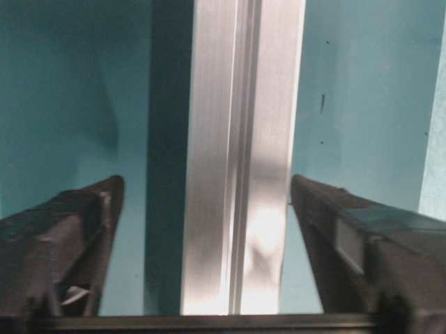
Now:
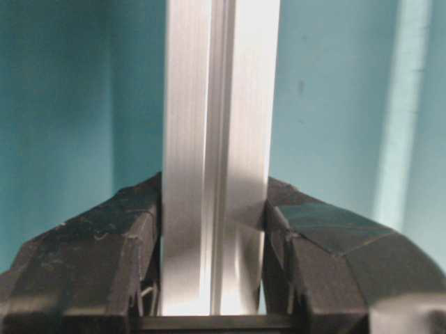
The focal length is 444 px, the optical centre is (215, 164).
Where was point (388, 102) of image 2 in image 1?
[431, 121]
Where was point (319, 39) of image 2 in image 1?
[347, 42]
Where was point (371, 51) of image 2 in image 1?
[412, 58]
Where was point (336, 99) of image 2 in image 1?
[367, 117]
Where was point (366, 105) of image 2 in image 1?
[405, 125]
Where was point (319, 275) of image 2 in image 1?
on the gripper
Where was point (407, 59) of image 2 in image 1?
out of view
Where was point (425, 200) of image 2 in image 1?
out of view
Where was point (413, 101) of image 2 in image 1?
out of view
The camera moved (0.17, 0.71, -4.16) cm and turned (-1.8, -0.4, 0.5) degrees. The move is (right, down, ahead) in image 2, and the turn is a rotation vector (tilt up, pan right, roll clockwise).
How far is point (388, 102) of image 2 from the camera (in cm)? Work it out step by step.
Match in image 1: (431, 121)
Lens distortion: small
With the camera's turn undone = (431, 121) rotated by (1.8, 0.4, -0.5) degrees = (435, 105)
Shift in x = 435 - 388 = 47 px
Pixels from centre = 435 - 215 = 220 px
Depth = (focal length × move right - pixels from centre × move ahead) / shift = (444 × 0.17 - 220 × (-4.16)) / 47 = (75.48 - (-915.2)) / 47 = 990.68 / 47 = 21.1 cm
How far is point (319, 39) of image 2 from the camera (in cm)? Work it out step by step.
Match in image 1: (347, 42)
Lens distortion: small
With the camera's turn undone = (347, 42) rotated by (1.8, 0.4, -0.5) degrees = (350, 25)
Shift in x = 350 - 319 = 31 px
Pixels from centre = 350 - 215 = 135 px
Depth = (focal length × move right - pixels from centre × move ahead) / shift = (444 × 0.17 - 135 × (-4.16)) / 31 = (75.48 - (-561.6)) / 31 = 637.08 / 31 = 20.6 cm
